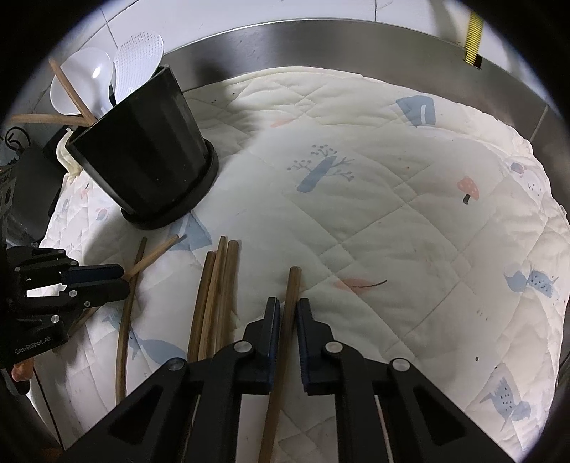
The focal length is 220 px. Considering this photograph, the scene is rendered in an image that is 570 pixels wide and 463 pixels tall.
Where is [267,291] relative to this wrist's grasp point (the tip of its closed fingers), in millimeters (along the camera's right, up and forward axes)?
(-13, 9, 4)

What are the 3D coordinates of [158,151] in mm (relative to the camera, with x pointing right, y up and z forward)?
(-90, 67, 124)

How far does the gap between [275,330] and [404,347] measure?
0.078 meters

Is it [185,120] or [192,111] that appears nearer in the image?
[185,120]

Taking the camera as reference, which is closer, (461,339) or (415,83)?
(461,339)

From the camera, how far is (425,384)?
2.11 inches

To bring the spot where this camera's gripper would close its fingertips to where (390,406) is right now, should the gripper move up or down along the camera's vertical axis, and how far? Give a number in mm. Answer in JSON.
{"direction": "down", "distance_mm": 20}

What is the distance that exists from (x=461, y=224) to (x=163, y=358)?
242 mm

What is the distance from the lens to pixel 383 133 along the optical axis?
180mm

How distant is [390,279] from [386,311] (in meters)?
0.020

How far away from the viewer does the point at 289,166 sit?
17.7 cm

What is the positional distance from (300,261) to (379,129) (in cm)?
15.9

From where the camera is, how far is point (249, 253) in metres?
0.147

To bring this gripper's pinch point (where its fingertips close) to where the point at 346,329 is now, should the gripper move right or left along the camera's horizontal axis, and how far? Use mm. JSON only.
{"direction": "right", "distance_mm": 34}

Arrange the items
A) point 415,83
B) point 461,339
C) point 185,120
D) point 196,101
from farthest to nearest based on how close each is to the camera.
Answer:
point 196,101
point 415,83
point 185,120
point 461,339

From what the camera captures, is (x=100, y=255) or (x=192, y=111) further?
(x=192, y=111)

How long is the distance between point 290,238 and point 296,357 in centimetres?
7.6

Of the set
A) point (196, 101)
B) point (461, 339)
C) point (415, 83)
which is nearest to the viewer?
point (461, 339)

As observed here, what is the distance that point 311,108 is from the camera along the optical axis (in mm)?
198

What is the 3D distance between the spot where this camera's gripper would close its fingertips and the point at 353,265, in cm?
4.8

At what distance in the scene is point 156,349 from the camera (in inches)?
4.82

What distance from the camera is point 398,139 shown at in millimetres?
174

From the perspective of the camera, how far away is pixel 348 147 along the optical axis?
0.582 ft

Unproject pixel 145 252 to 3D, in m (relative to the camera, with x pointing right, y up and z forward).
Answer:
(-0.123, -0.005, 0.162)

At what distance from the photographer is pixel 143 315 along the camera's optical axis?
13.6cm

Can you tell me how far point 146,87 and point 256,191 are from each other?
0.118 metres

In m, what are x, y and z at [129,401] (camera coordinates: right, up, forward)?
(-0.052, -0.051, 0.043)
